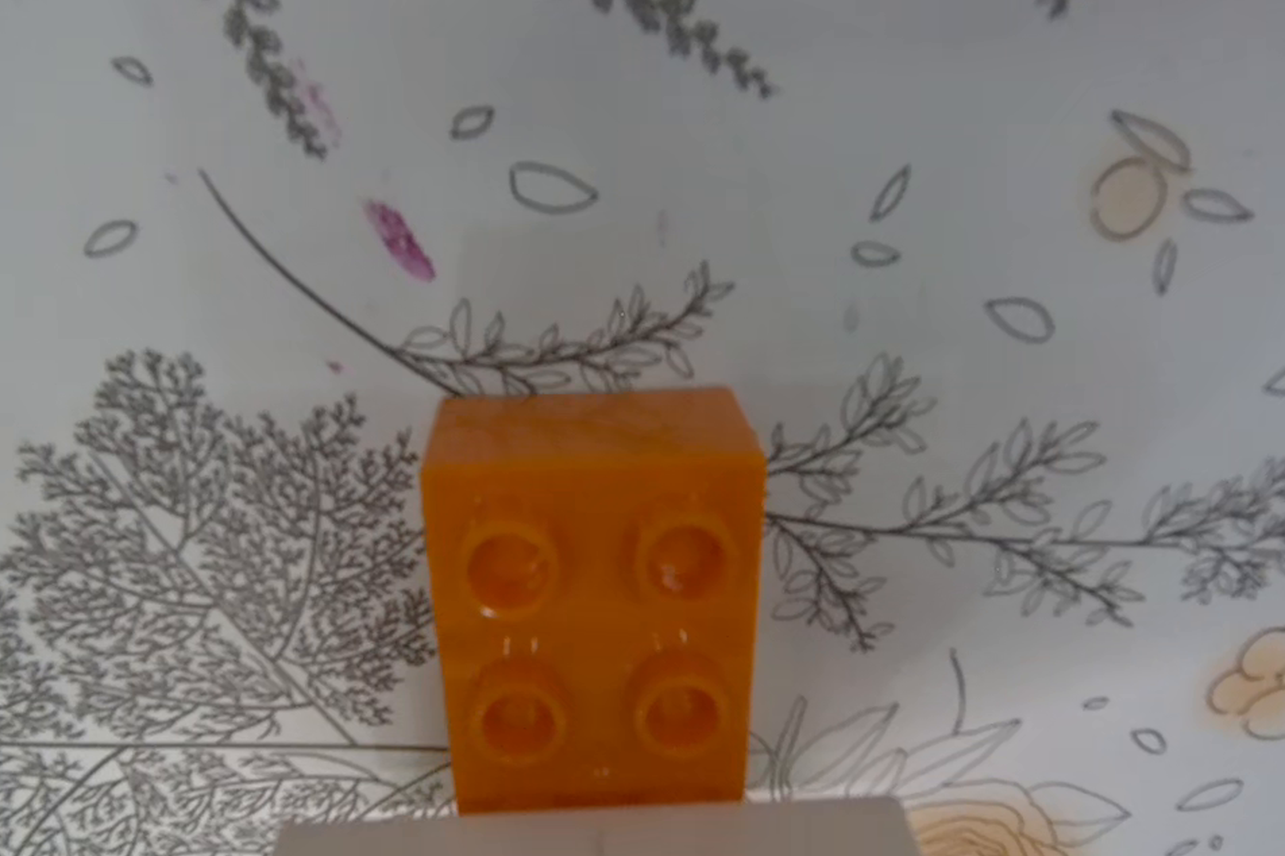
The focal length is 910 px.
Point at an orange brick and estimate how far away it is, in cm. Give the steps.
Position in the image: (589, 497)
Edges: (433, 607), (757, 593)
Span in pixels = √((757 - 433)² + (607 - 593)²) = 324 px
Physical span ≈ 2.9 cm
Depth = focal length × physical span / span in pixels = 910 × 2.9 / 324 = 8.1 cm
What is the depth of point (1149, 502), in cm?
10.7
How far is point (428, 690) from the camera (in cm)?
11.3
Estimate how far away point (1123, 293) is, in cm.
9.6
